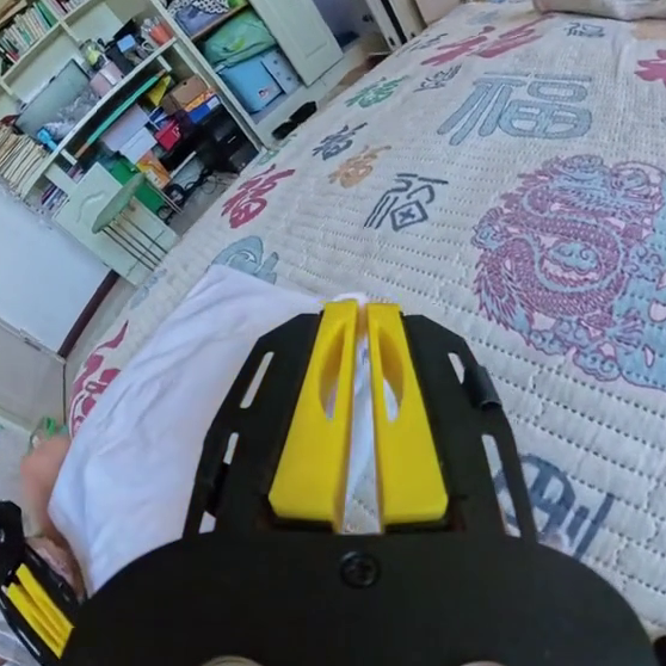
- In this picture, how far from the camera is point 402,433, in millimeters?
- The depth is 72 millimeters.
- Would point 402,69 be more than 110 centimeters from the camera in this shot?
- No.
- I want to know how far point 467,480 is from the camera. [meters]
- Looks like 0.061 meters.
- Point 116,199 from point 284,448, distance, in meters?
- Approximately 1.666 meters.
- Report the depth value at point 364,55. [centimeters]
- The camera is 187.4 centimeters from point 364,55.
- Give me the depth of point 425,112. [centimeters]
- About 30.7 centimeters from the camera.
